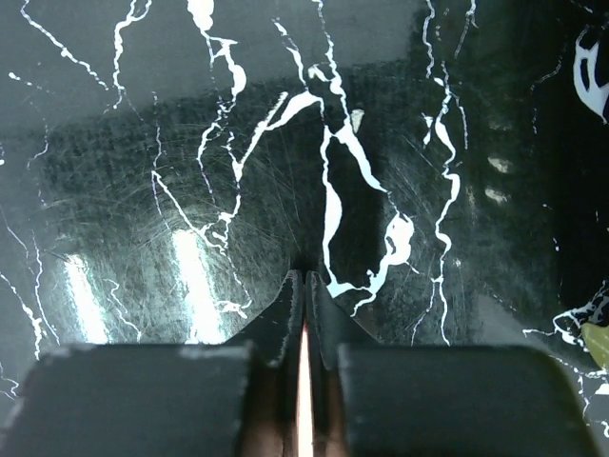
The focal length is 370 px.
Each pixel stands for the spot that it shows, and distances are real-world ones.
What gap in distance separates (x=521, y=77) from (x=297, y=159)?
8.6 centimetres

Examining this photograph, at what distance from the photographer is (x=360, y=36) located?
0.13 m

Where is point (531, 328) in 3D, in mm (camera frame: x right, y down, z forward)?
(95, 41, 157)

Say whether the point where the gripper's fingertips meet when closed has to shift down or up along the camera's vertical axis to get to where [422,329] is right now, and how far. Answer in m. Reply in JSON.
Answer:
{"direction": "down", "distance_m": 0.022}

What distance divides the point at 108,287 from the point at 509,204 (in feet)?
0.54

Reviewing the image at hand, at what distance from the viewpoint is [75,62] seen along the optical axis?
0.432 ft

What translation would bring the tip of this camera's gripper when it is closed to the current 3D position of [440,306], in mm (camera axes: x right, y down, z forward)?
(57, 11, 5)

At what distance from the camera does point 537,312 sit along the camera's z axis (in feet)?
0.51

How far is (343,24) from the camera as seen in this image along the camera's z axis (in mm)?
128

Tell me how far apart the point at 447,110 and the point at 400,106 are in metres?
0.02

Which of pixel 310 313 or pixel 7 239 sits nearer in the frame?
pixel 310 313

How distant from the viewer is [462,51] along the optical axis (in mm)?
130

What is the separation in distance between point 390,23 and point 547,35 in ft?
0.18

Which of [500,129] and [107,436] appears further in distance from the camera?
[500,129]

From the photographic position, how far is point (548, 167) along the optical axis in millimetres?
140

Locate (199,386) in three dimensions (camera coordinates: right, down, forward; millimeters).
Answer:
(-9, 13, 32)

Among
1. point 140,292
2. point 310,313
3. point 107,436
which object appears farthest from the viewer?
point 140,292

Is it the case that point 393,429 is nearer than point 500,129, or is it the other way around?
point 393,429

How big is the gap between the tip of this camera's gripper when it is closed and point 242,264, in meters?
0.03

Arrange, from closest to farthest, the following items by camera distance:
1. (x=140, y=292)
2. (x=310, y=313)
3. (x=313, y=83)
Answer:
(x=310, y=313) < (x=313, y=83) < (x=140, y=292)

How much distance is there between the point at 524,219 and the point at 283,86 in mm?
106

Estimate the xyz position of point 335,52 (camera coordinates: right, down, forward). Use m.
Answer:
(0.010, -0.063, 0.131)

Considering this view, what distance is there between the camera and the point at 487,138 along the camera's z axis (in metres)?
0.14

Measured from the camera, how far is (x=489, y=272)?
0.15m

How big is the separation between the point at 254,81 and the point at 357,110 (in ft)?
0.13

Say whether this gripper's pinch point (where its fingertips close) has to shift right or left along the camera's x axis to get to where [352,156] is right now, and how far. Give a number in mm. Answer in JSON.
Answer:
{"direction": "right", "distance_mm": 18}

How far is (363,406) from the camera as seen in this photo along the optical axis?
31mm
